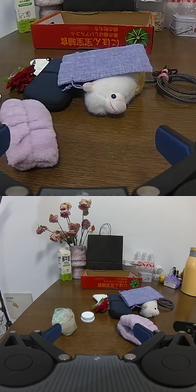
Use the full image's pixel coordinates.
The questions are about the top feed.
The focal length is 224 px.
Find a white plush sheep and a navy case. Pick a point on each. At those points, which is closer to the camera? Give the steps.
White plush sheep: at (107, 96), depth ~ 29.8 cm
Navy case: at (47, 88), depth ~ 33.7 cm
Compare the depths: 29.8 < 33.7
Closer: white plush sheep
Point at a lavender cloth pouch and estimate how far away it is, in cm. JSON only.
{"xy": [104, 63], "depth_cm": 34.8}
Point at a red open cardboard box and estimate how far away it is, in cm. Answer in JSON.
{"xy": [92, 37], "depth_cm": 56.1}
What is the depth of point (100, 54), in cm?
37.3
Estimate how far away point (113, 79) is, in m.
0.31
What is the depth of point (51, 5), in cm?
80.0
